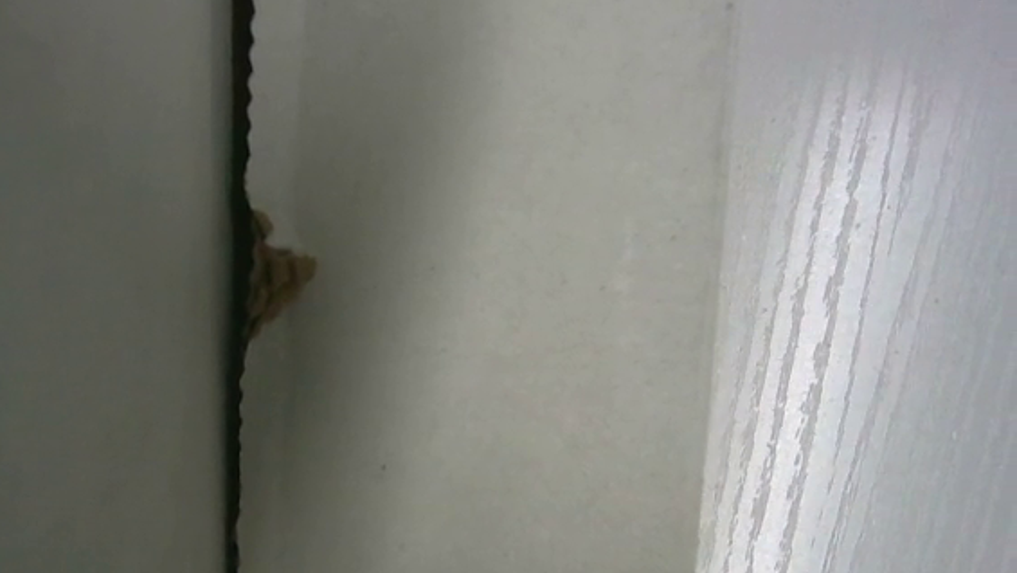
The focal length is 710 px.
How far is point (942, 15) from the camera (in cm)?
15.2
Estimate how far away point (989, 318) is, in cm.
15.3
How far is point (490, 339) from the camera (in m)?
0.059
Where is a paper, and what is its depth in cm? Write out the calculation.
Pixel: (490, 92)
Edge pixels: (263, 339), (709, 351)
Size in the image = sqrt((709 - 263)**2 + (351 - 339)**2) = 446 px
True size ~ 3.8 cm
Distance = focal length * true size / size in the image = 710 * 3.8 / 446 = 6.0 cm
